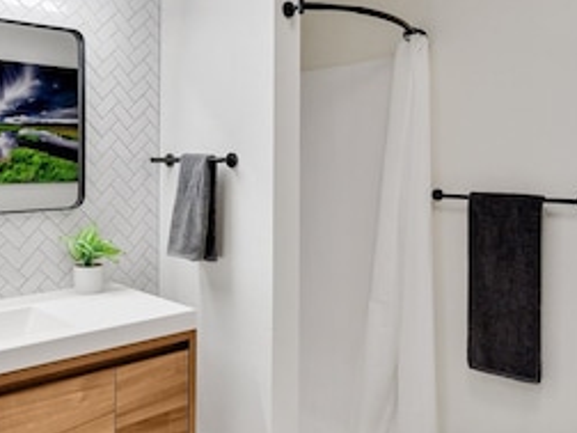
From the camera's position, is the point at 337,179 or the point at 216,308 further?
the point at 337,179

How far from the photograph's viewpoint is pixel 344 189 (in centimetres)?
304

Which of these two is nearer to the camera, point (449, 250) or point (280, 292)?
point (280, 292)

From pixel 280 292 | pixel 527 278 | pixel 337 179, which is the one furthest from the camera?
pixel 337 179

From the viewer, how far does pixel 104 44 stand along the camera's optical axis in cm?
222

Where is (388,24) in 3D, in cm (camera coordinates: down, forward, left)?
(-93, 286, -46)

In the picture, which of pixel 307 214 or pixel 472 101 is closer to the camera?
pixel 472 101

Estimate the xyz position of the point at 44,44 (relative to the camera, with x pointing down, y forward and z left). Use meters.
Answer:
(-0.63, 2.03, 0.90)

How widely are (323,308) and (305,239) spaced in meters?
0.36

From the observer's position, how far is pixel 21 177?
2.02 meters

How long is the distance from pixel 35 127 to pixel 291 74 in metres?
0.94

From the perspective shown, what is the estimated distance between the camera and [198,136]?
2.26 m

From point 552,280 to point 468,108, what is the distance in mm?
776

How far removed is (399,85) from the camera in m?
2.69

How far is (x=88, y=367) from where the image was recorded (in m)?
1.70

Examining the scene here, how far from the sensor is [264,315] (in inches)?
80.3

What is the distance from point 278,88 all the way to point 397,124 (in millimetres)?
872

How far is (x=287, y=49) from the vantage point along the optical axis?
1.99 meters

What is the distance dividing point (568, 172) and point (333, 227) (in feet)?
3.66

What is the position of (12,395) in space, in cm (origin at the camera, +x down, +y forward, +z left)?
(47, 153, 74)

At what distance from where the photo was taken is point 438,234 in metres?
2.77

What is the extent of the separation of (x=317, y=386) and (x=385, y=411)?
0.45 meters

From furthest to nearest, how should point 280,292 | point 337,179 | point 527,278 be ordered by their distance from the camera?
point 337,179 > point 527,278 > point 280,292
